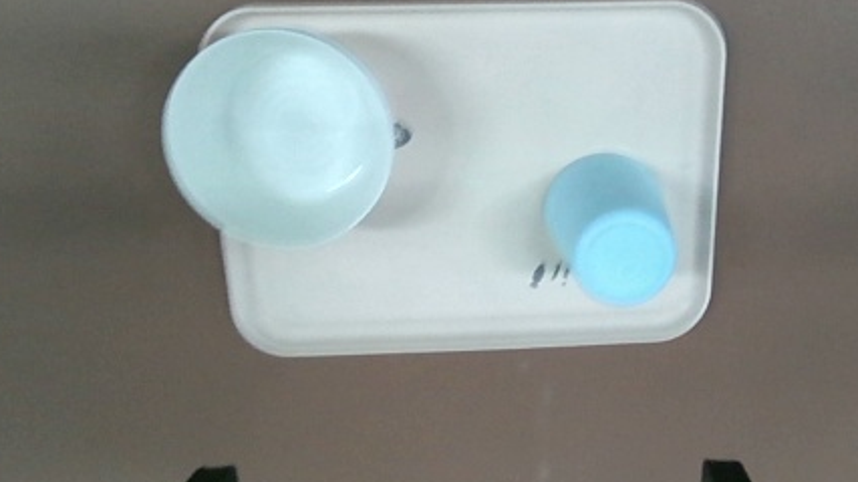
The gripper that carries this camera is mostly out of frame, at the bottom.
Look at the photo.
[request] What is the two-direction offset between the gripper axis and the light blue cup at pixel (605, 204)?
(1) left: 0.054 m, then up: 0.027 m (2) left: 0.054 m, then down: 0.027 m (3) right: 0.054 m, then down: 0.027 m (4) right: 0.054 m, then up: 0.027 m
[reply] 4
[request] Tell me the up/down offset of the white bowl at pixel (278, 122) relative to the end effector's line of sight in the wrist image.
(1) up: 0.072 m (2) down: 0.072 m
[reply] 1
[request] How far is it, along the gripper's heading, from the fingertips to the white bowl at pixel (278, 122)?
(1) 0.288 m (2) 0.102 m (3) 0.171 m (4) 0.484 m
[reply] 1
[request] What is the projected distance from the fingertips to the light blue cup at pixel (605, 204) along the approach direction?
(1) 0.132 m (2) 0.067 m (3) 0.261 m
[reply] 3
[request] What is the lateral distance, with direction, from the gripper tips to the white bowl at pixel (278, 122)?
(1) right: 0.130 m (2) left: 0.130 m
[reply] 2
